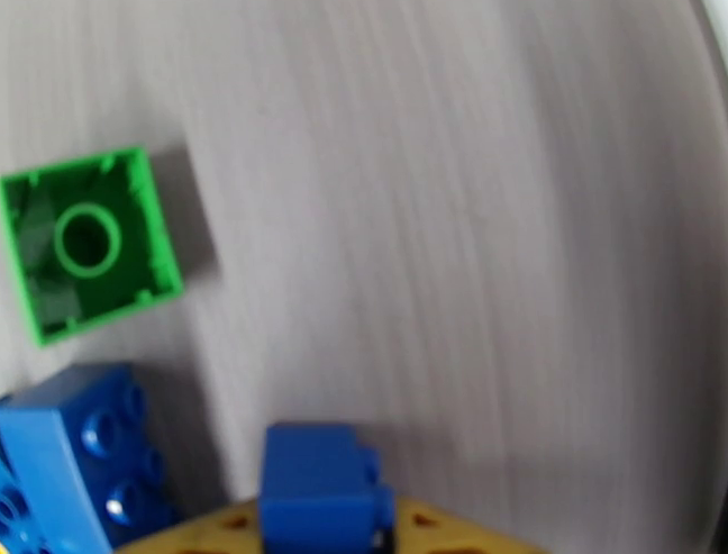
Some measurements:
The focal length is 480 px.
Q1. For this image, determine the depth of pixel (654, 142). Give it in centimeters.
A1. ~10 centimeters.

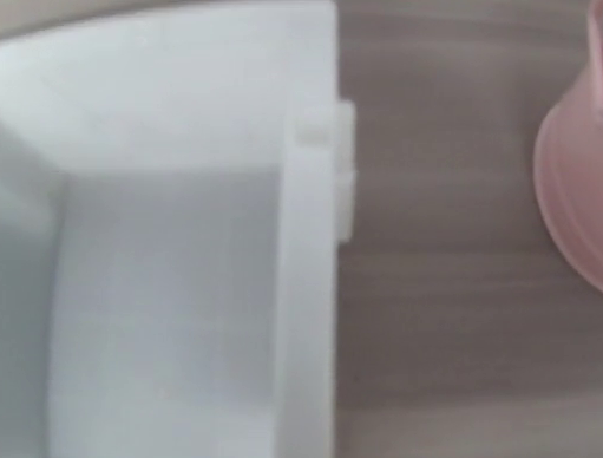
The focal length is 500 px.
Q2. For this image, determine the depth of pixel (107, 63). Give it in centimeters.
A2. ~12 centimeters.

